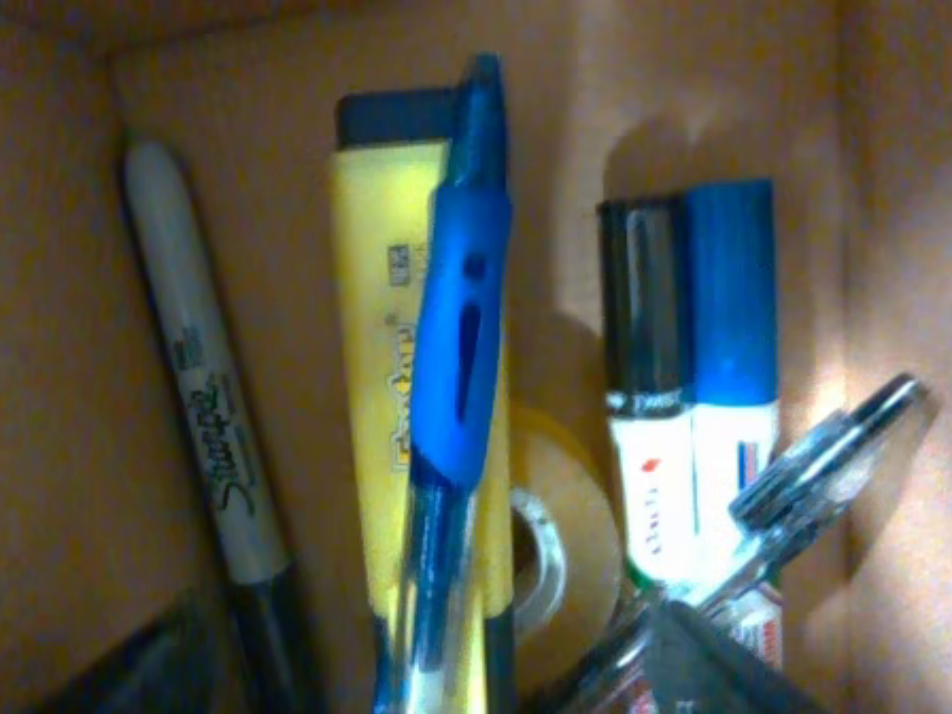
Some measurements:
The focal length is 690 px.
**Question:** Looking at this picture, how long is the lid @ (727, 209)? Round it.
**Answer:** 4 cm.

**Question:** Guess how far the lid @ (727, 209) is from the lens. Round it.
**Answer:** 11 cm.

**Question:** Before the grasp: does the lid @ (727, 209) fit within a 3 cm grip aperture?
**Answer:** Yes.

